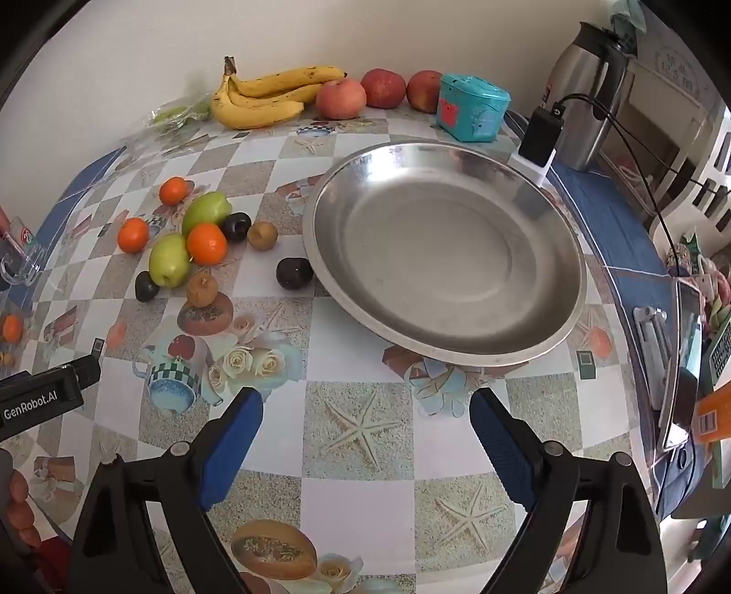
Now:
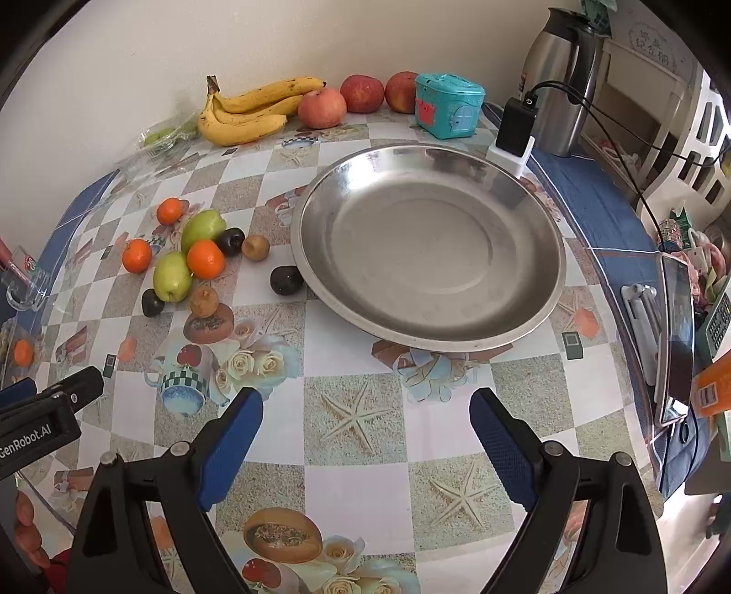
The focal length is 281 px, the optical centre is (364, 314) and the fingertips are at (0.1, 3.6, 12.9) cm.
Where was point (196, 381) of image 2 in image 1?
[187, 376]
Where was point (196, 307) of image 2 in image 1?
[193, 295]
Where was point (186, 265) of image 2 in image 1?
[185, 249]
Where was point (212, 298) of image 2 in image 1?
[210, 286]
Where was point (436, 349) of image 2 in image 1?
[451, 360]
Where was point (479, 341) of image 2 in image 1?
[498, 356]
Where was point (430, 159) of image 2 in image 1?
[454, 159]
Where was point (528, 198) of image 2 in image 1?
[551, 209]
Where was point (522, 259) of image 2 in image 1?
[541, 272]
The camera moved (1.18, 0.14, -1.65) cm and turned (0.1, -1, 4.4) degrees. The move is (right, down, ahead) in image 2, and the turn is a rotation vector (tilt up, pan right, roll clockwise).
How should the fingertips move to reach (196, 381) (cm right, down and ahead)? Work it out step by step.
Same point in image 1: (187, 376)
Lens distortion: too large to triangulate
Depth by eye ≈ 18.8 cm
Right of the camera ≈ -13.2 cm
Down from the camera ≈ 5.3 cm
From the fingertips = (right, down, depth) - fingertips = (-13.2, 5.3, 18.8) - (0.1, 3.6, 12.9) = (-13.3, 1.7, 5.9) cm
Would the fingertips close on that exact spot? no
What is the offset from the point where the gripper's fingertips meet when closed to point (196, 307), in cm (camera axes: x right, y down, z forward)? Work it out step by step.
Same point in image 1: (193, 295)
Lens distortion: too large to triangulate
Depth by eye ≈ 19.7 cm
Right of the camera ≈ -13.5 cm
Down from the camera ≈ -0.5 cm
From the fingertips = (right, down, depth) - fingertips = (-13.5, -0.5, 19.7) - (0.1, 3.6, 12.9) = (-13.6, -4.1, 6.8) cm
Would the fingertips close on that exact spot? no
